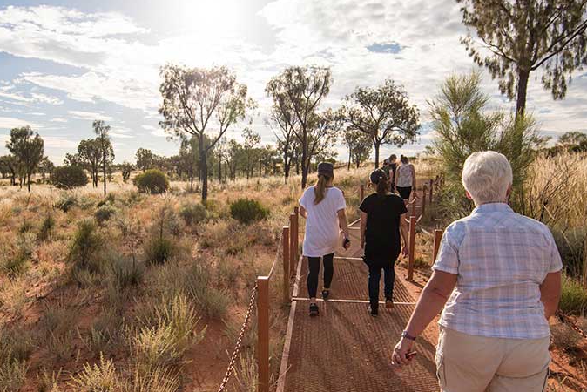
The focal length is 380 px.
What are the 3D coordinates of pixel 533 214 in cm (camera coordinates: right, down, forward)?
(517, 46, 901)

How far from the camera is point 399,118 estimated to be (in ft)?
130

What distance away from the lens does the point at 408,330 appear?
2.43 metres

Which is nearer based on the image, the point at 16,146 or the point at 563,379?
the point at 563,379

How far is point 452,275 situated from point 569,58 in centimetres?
1759

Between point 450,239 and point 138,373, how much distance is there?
11.5 ft

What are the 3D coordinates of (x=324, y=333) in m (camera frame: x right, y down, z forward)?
(0.39, 1.90, 5.21)

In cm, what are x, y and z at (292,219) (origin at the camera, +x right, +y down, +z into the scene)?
(-8, 48, 727)

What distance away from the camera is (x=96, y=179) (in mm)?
51281

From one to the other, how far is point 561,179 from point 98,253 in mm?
10667

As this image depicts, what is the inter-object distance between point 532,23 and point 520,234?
1645cm

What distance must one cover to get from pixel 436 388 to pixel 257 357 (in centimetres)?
193

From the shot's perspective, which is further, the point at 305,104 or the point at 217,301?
the point at 305,104

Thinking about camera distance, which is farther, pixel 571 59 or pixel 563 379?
pixel 571 59

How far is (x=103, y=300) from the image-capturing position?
6560 mm

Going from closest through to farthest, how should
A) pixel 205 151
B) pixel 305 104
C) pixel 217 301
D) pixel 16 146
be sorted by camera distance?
pixel 217 301 → pixel 205 151 → pixel 305 104 → pixel 16 146

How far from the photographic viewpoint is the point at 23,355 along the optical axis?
4.44m

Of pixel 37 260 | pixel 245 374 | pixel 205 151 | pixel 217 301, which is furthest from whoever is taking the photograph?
pixel 205 151

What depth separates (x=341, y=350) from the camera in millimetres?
4764

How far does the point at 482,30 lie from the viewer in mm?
16942

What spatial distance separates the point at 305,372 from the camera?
14.0ft

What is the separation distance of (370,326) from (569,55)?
15.8 m

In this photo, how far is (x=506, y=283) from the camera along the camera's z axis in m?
2.22
